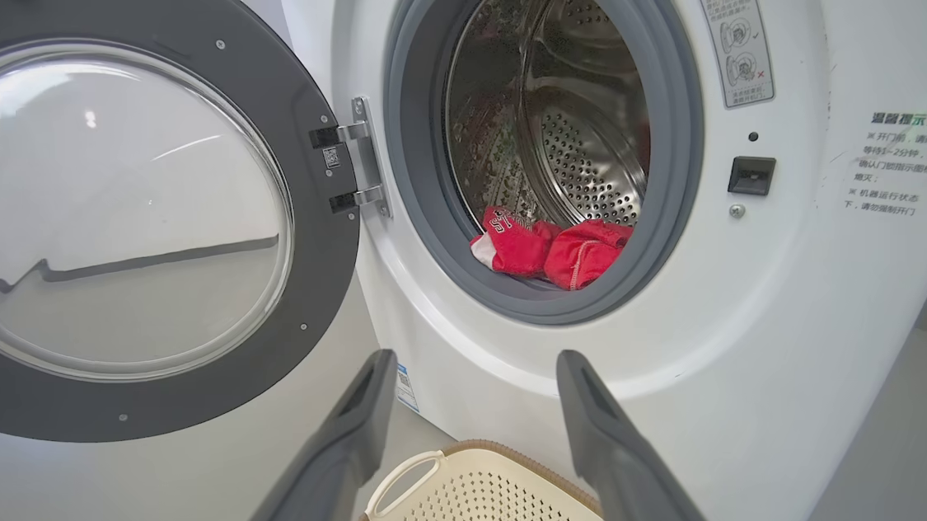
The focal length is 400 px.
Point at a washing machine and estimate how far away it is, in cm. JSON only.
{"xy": [209, 153], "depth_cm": 39.7}
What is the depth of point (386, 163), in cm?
47.8
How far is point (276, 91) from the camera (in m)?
0.405
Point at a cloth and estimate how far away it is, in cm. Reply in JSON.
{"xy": [586, 246], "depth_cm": 41.2}
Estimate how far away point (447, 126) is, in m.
0.484
